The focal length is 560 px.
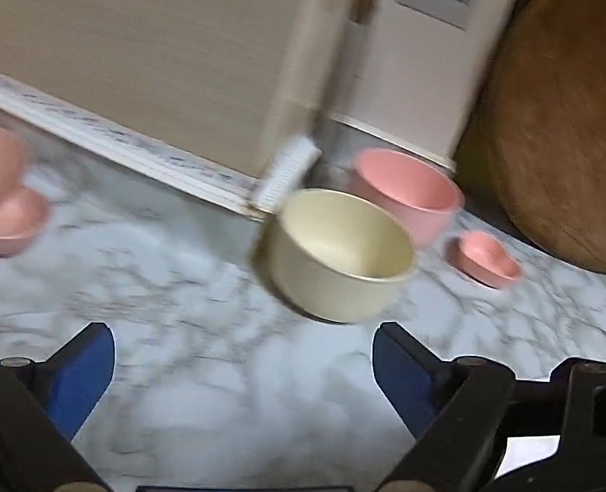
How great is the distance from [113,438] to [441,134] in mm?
461

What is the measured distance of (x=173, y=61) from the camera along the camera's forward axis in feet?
1.234

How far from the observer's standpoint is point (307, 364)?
378 mm

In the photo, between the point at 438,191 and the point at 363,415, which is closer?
the point at 363,415

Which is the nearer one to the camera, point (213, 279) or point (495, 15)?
point (213, 279)

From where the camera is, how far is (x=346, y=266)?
0.481 meters

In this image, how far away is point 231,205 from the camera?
1.325 feet

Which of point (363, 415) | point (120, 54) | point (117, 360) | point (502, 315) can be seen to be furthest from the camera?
point (502, 315)

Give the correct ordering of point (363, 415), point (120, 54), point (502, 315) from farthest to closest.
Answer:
point (502, 315) > point (120, 54) > point (363, 415)

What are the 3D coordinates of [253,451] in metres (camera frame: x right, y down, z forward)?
(-0.026, 0.120, 0.307)

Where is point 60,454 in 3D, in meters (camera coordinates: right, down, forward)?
(-0.032, 0.029, 0.067)

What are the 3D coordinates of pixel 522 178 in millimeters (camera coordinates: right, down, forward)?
(244, -70, 581)

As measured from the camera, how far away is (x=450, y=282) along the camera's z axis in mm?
517

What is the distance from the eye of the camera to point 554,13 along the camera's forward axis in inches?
18.62

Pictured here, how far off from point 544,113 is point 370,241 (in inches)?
9.65

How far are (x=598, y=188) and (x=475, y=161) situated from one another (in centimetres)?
15.6

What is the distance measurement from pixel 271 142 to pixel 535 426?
1.070ft

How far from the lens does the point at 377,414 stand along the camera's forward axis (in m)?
0.359

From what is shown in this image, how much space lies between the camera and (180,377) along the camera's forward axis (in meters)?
0.334

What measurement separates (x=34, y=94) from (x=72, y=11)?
89mm

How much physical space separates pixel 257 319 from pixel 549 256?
0.405 metres

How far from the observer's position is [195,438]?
30.2cm
